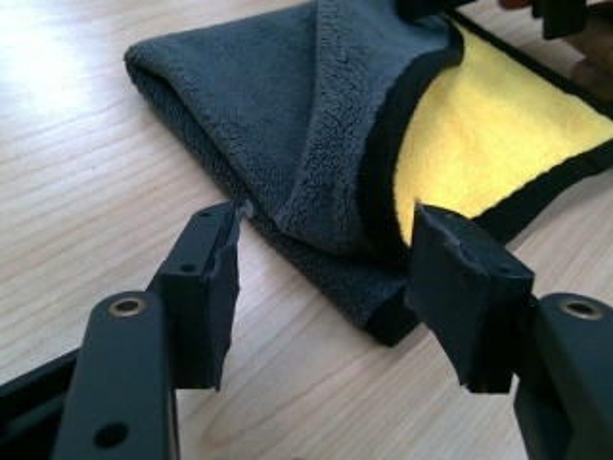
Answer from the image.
From the viewpoint of this photo, point (317, 91) is 15.5 centimeters away.
From the viewpoint of this photo, point (604, 110) is 22.0 centimeters away.
From the viewpoint of this photo, point (184, 413) is 10.9 centimeters away.
From the viewpoint of this photo, point (500, 378) is 7.8 centimeters away.
From the viewpoint of this photo, point (313, 430) is 11.4 centimeters away.
From the viewpoint of this photo, point (94, 27) is 19.9 centimeters away.
The distance between the camera and point (35, 307) comes out to 11.6 centimeters.
